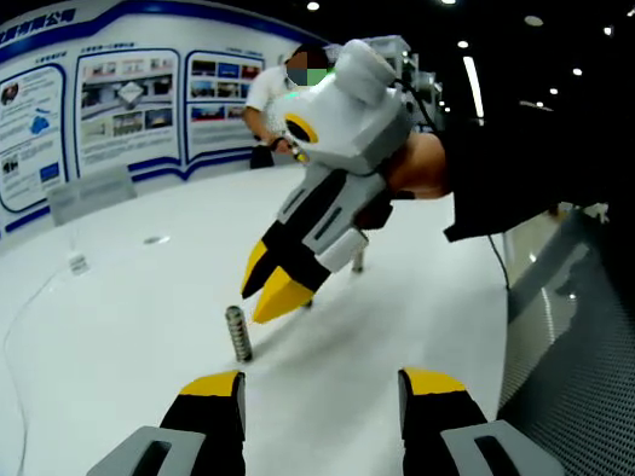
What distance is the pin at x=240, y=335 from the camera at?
I'd say 19.2 cm.
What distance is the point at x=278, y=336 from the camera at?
I'd say 24.0 cm.
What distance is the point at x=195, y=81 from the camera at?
I'd say 185.9 cm.
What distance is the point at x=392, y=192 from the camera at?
I'd say 16.8 cm.
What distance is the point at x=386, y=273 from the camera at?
I'd say 35.5 cm.
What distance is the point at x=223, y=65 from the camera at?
I'd say 200.9 cm.
